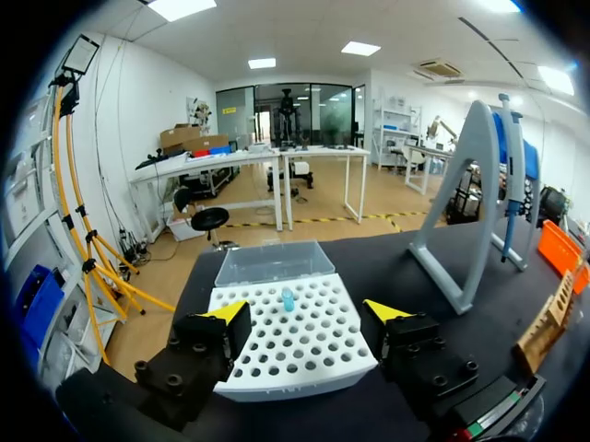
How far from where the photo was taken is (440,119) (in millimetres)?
1877

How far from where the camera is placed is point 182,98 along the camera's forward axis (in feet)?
8.116

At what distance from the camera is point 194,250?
1602 mm

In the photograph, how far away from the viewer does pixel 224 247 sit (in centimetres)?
158.4

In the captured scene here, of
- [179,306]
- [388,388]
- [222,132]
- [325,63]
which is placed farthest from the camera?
[222,132]

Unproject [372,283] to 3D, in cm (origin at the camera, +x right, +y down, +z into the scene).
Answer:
(9.9, 7.6, 26.6)

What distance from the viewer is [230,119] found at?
4.633m

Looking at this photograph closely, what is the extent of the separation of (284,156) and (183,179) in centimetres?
187.6

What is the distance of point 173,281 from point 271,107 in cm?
516.0

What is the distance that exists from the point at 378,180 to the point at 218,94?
4.915 metres

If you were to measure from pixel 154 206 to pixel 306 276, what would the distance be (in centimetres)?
257.7

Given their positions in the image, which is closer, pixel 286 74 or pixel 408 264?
pixel 408 264

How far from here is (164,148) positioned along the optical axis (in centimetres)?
215.7

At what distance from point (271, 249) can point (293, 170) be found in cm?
286.7

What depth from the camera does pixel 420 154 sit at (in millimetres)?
3448

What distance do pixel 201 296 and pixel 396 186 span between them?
3432mm

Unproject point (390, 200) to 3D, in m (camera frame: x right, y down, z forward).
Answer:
(1.194, -0.426, 2.536)

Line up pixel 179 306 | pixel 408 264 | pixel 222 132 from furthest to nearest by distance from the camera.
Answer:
pixel 222 132, pixel 408 264, pixel 179 306

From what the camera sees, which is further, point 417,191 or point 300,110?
point 300,110

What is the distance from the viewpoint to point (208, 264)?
0.305 meters

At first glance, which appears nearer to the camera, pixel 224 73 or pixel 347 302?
pixel 347 302

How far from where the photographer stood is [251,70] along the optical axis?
140.89 inches

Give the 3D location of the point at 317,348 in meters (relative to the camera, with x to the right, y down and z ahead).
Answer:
(0.009, 0.088, 0.127)
